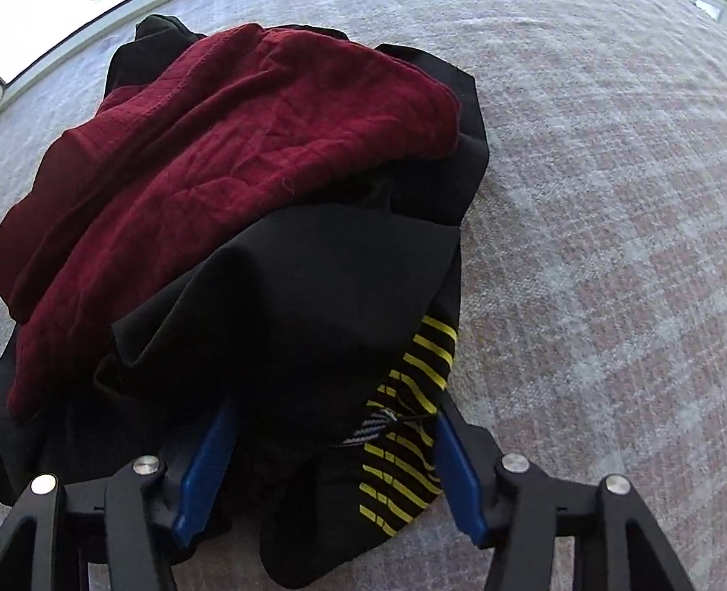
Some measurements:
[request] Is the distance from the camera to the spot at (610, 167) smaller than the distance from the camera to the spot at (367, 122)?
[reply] no
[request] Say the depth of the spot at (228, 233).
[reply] about 3.5in
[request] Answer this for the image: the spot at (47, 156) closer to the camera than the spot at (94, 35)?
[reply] yes
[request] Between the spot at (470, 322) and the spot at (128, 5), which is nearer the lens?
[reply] the spot at (470, 322)
